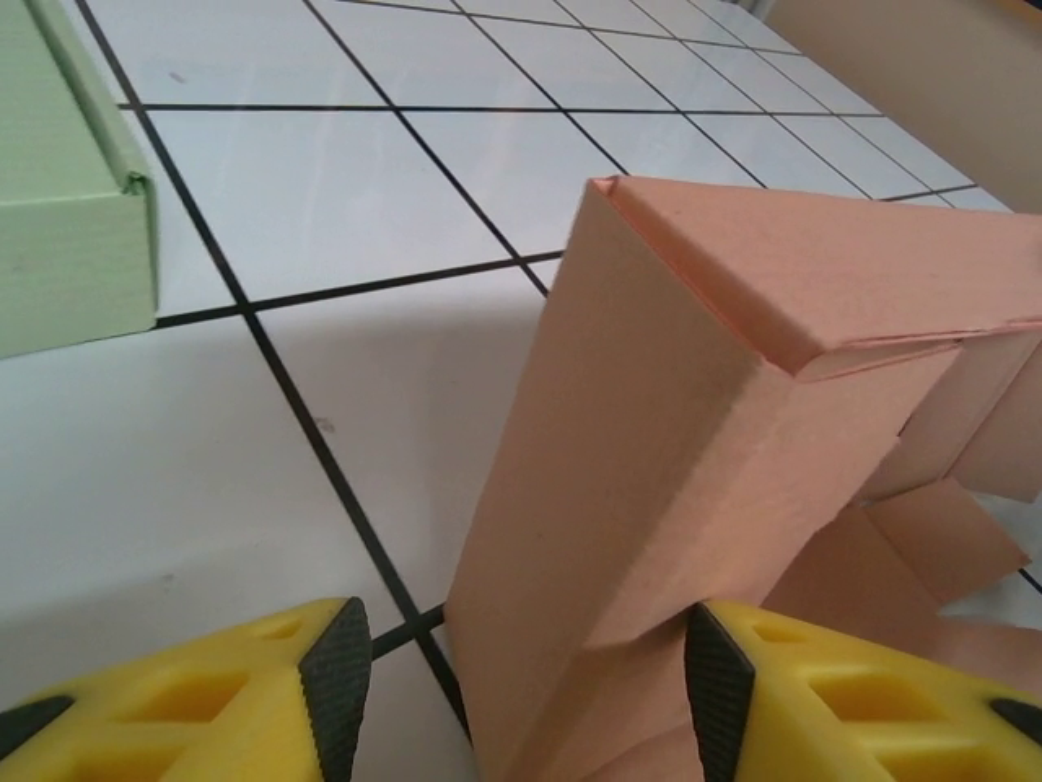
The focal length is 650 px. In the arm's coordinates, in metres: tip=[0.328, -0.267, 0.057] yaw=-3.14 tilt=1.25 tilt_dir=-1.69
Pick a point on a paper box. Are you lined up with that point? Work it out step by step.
Paper box: pixel (77, 277)
Spot straight below the gripper: (527, 629)
Offset right in the picture ≈ -0.096 m
Offset up in the picture ≈ 0.076 m
Picture right, in the arm's axes = (cos(yaw), sin(yaw)) = (cos(-3.14), sin(-3.14)) = (-1.000, -0.002)
Picture up, in the arm's axes = (-sin(yaw), cos(yaw)) = (0.002, -1.000)
Move = offset right * picture right + offset up * picture up = -0.096 * (-1.000, -0.002) + 0.076 * (0.002, -1.000) = (0.096, -0.076) m
Target = tip + move = (0.328, -0.267) + (0.096, -0.076) = (0.424, -0.343) m
Length of the move = sqrt(0.096^2 + (-0.076)^2) = 0.122 m
Lined up (within 0.02 m)? 0.122 >= 0.02, so no
